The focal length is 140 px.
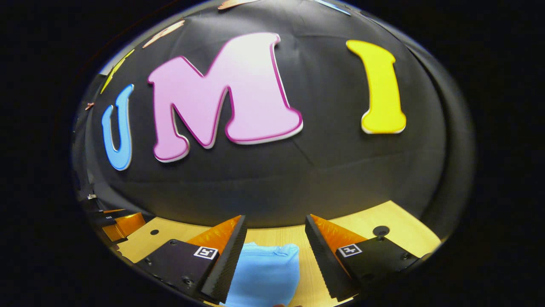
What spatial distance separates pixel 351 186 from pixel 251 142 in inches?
11.19

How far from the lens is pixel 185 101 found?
225 mm

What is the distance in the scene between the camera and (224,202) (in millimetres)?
336

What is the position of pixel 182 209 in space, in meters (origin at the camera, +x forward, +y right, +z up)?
(0.365, -0.316, -0.208)

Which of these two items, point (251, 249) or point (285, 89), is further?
point (251, 249)

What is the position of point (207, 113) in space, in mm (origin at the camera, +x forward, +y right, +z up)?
(238, -132, 100)

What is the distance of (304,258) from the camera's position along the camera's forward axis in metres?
0.246

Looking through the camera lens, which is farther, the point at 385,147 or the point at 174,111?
the point at 385,147

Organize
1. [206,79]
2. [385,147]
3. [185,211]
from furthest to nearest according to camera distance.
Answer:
1. [185,211]
2. [385,147]
3. [206,79]

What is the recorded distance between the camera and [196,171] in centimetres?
29.1

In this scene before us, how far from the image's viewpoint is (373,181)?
30.9 centimetres

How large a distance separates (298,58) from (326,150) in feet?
0.769

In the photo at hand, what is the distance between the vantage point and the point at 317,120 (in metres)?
0.252

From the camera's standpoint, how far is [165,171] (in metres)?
0.291

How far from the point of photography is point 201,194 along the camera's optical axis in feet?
1.058

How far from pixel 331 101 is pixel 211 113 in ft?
0.802

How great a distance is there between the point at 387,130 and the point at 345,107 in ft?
0.488

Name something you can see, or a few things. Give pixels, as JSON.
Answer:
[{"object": "shirt", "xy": [264, 268]}, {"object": "table", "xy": [396, 221]}]
